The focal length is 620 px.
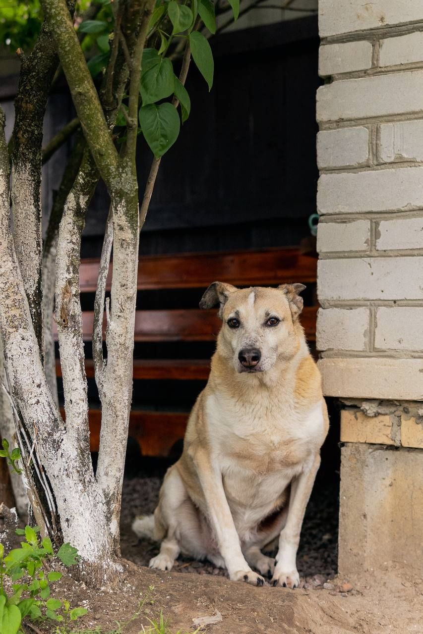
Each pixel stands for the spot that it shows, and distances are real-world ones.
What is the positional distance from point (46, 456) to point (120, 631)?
696mm

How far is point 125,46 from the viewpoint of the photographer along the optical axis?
221 centimetres

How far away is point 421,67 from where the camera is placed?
2.93m

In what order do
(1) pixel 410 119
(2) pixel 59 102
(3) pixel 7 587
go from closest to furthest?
(3) pixel 7 587 < (1) pixel 410 119 < (2) pixel 59 102

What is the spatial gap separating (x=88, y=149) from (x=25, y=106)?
1.42ft

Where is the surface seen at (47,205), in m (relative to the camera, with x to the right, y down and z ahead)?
(-1.56, -1.06, 5.87)

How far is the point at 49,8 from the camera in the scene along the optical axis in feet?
7.21

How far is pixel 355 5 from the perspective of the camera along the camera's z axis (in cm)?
305

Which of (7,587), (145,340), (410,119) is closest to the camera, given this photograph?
(7,587)

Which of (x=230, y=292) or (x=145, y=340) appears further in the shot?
(x=145, y=340)

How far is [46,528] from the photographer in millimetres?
2471

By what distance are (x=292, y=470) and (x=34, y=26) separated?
3294 millimetres

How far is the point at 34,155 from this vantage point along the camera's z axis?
2.65 m

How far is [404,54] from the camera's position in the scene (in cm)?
296

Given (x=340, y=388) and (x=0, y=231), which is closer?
(x=0, y=231)

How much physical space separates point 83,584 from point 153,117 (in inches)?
70.3

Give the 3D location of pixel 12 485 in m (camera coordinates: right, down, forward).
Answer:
(-1.14, 0.96, 3.54)

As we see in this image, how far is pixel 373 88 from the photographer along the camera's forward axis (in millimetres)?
3035

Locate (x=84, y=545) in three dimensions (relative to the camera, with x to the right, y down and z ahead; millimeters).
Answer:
(-491, 883, 2389)

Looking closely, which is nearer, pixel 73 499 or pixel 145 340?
pixel 73 499

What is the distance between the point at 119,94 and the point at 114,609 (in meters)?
1.99

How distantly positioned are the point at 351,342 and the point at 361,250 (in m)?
0.46

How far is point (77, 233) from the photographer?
2.49m
